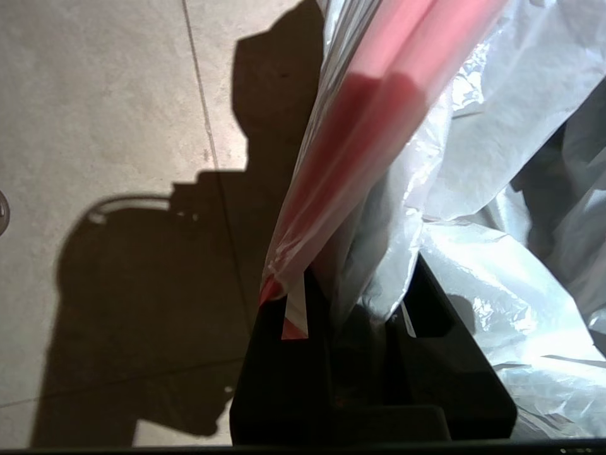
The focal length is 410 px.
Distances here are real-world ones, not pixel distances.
The segment joining pixel (136, 325) and pixel (74, 216) has a length of 0.119 m.
From where the picture was taken, pixel (180, 436) is about 0.408 m away.
The distance from the camera to pixel (136, 325) is 0.395 m.
The distance from the camera to pixel (184, 271) is 0.393 m.
Along the camera's viewing axis, pixel (105, 95) is 0.375 m out.
The range from the camera to pixel (74, 216) is 0.384 m.
The z-distance from the camera to pixel (192, 375) is 0.402 m.
Relative to the camera, pixel (119, 232) sits at a depth of 0.387 m.
